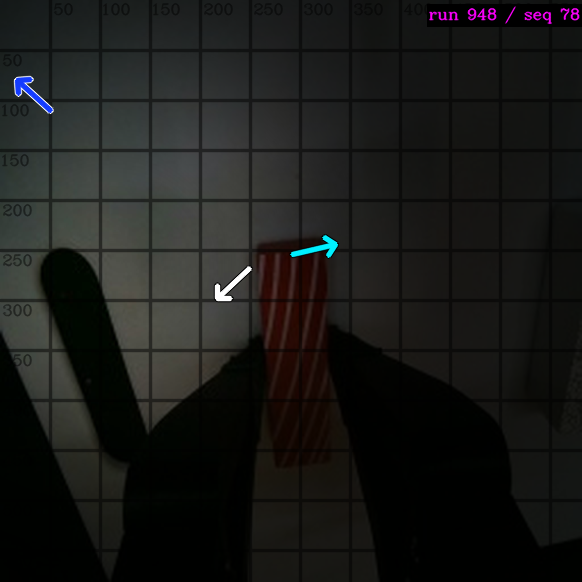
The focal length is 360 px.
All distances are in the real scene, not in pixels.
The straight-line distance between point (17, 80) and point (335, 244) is 10.6 centimeters.
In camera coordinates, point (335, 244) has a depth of 12.4 centimeters.
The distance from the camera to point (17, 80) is 10.7 centimeters.
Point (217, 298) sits 13.0 centimeters from the camera.
